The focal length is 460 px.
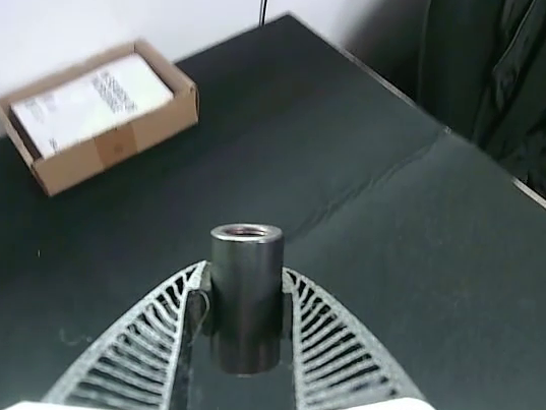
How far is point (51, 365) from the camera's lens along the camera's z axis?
0.378 metres

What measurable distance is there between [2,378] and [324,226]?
0.315 m

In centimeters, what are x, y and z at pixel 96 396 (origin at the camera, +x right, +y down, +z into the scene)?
(-3.2, 3.5, 8.3)

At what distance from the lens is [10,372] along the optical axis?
1.225 ft

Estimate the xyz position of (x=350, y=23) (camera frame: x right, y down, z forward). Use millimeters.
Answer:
(133, -312, 798)

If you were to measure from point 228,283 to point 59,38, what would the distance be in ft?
1.549

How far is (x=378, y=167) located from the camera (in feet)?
1.717

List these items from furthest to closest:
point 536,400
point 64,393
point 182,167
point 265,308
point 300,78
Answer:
point 300,78 > point 182,167 > point 536,400 > point 265,308 > point 64,393

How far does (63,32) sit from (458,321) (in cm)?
49.1

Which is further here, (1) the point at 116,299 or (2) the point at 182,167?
(2) the point at 182,167

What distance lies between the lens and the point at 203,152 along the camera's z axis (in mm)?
521

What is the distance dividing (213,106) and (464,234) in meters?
0.324

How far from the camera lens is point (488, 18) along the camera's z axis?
2.235 feet

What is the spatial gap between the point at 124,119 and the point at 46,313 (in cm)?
21.3

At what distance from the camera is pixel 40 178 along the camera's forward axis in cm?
44.8

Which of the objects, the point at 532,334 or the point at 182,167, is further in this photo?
the point at 182,167

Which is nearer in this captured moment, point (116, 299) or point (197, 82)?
point (116, 299)

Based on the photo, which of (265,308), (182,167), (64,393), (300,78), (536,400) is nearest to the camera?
(64,393)

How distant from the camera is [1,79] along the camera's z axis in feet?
1.564

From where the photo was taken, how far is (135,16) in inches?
20.98

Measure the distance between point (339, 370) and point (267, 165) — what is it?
432 mm

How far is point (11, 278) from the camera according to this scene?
0.420 meters

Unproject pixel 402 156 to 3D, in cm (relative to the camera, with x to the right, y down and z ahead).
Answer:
(15.0, -5.7, 53.5)
